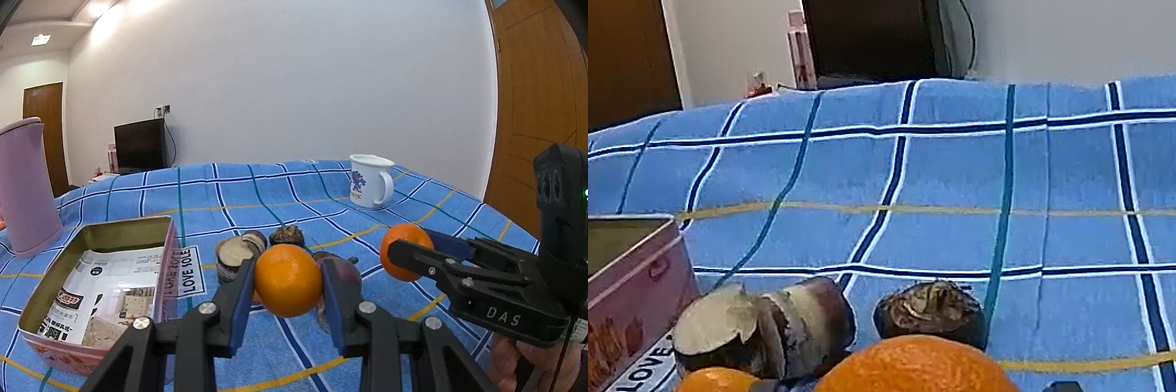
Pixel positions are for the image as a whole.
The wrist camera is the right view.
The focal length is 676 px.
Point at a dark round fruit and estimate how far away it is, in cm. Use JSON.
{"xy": [931, 314], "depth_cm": 27.3}
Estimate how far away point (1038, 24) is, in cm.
172.5
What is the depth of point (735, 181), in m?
0.490
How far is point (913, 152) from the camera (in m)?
0.474
